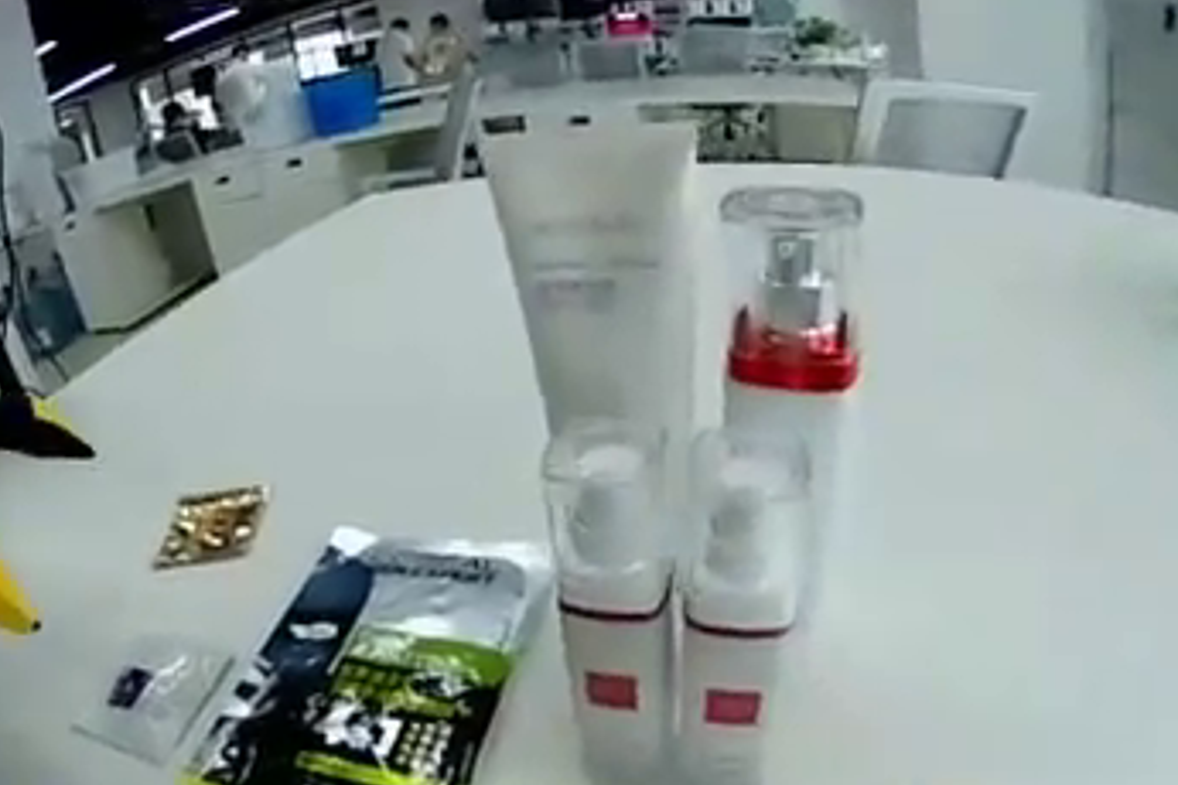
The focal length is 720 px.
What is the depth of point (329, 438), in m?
0.458
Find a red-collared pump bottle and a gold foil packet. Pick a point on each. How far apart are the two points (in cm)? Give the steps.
Red-collared pump bottle: at (606, 472), depth ~ 16.4 cm
Gold foil packet: at (216, 523), depth ~ 40.1 cm
Offset across the image ~ 19.1 cm
Depth offset = 40.1 - 16.4 = 23.7 cm
Distance = sqrt(offset across the image**2 + depth offset**2) = sqrt(19.1**2 + 23.7**2) = 30.4 cm
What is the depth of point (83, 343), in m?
3.447
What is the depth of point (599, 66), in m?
3.697
